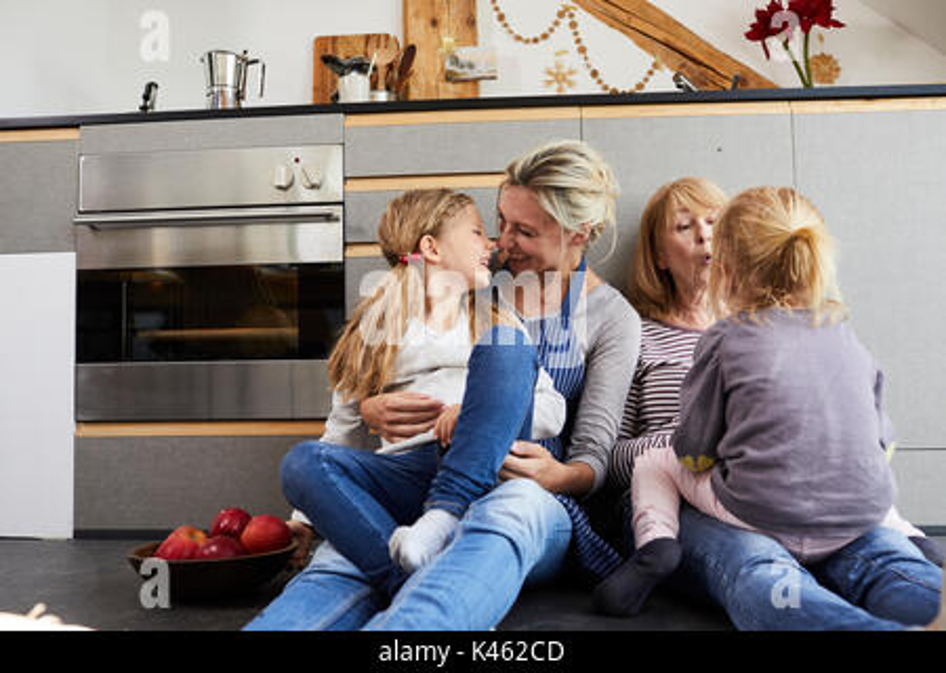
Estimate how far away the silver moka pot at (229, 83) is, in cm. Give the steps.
Edges: (205, 76), (266, 76)
True span ≈ 17.8 cm
Span in pixels = 266 − 205 = 61 px
Focal length ≈ 800 px
Distance from the camera = focal length × true span ÷ span in pixels = 800 × 17.8 ÷ 61 = 233.4 cm
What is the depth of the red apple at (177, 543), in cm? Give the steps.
Edges: (160, 543), (206, 543)
True span ≈ 7.7 cm
Span in pixels = 206 − 160 = 46 px
Distance from the camera = focal length × true span ÷ span in pixels = 800 × 7.7 ÷ 46 = 133.9 cm
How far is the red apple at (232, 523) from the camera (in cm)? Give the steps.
Edges: (211, 521), (248, 521)
True span ≈ 6.8 cm
Span in pixels = 248 − 211 = 37 px
Distance from the camera = focal length × true span ÷ span in pixels = 800 × 6.8 ÷ 37 = 147.0 cm
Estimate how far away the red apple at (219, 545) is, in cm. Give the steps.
Edges: (195, 553), (243, 550)
True span ≈ 8.2 cm
Span in pixels = √((243 − 195)² + (553 − 550)²) = 48 px
Distance from the camera = focal length × true span ÷ span in pixels = 800 × 8.2 ÷ 48 = 136.7 cm
